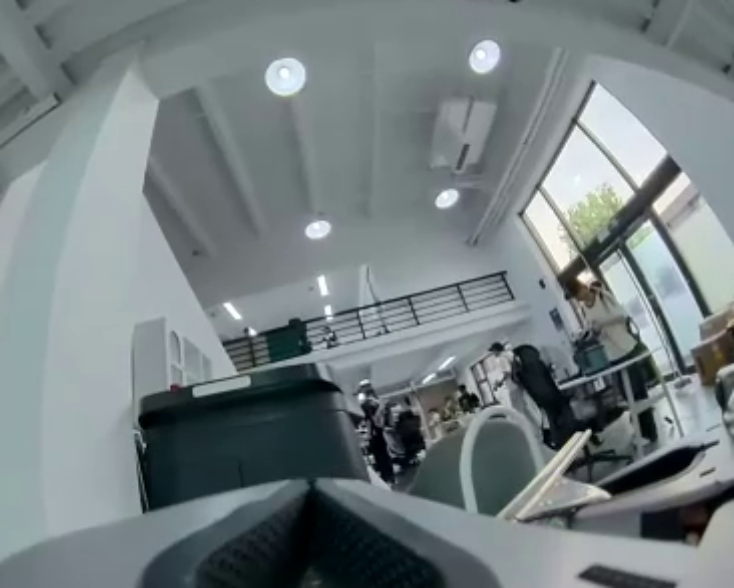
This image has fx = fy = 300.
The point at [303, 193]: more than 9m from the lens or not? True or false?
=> False
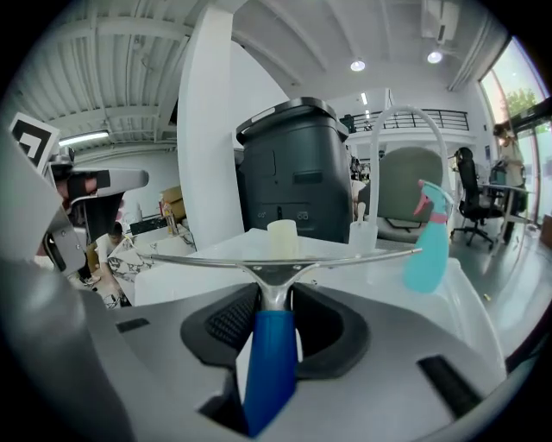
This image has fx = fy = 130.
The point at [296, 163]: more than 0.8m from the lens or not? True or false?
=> False
